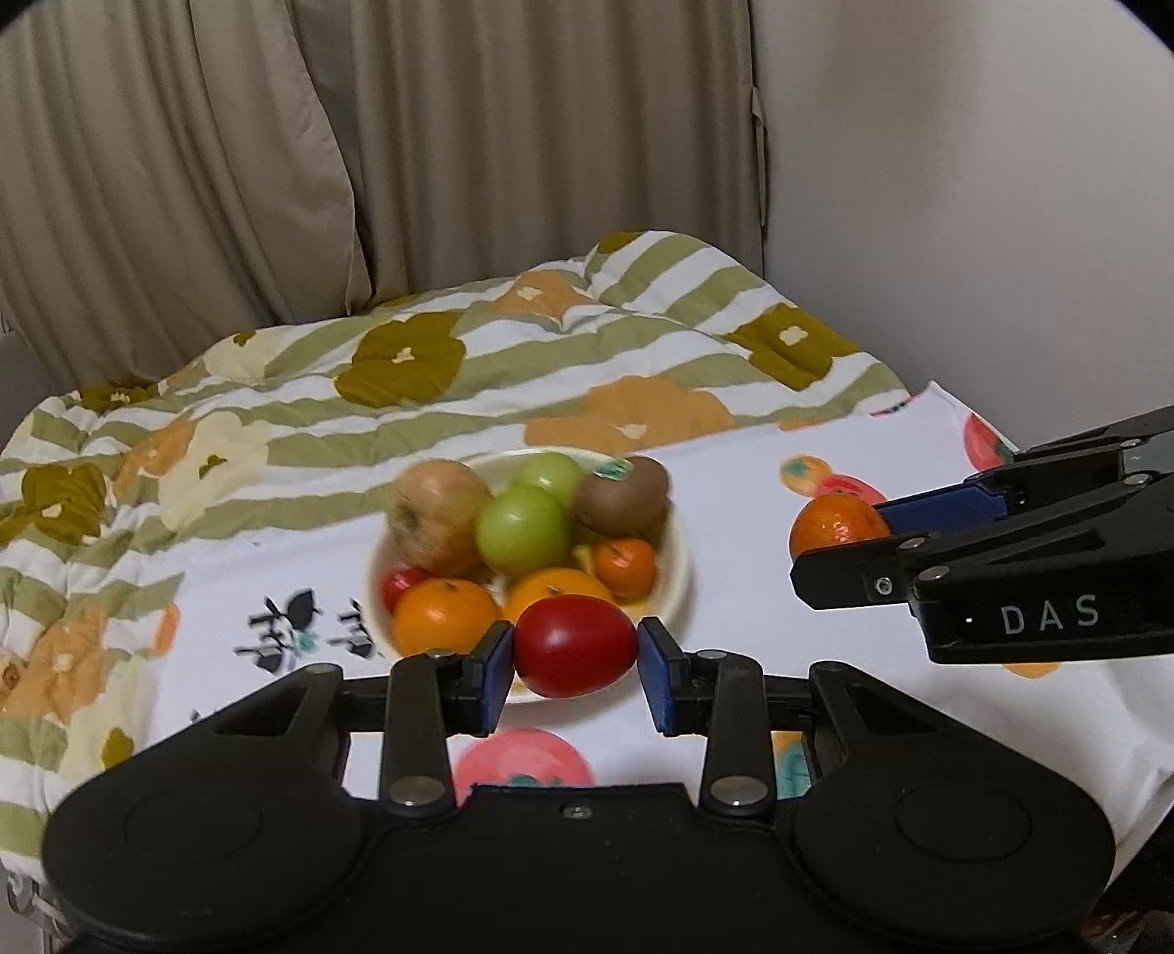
Question: If the gripper always grabs whichever remaining object is closest to the camera, would it grab the green apple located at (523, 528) earlier than the red cherry tomato located at (572, 643)?
Answer: No

Question: Starting a slow upward pan at the bottom of the picture, which would a viewer see before the other: the red cherry tomato located at (572, 643) or the kiwi?
Answer: The red cherry tomato

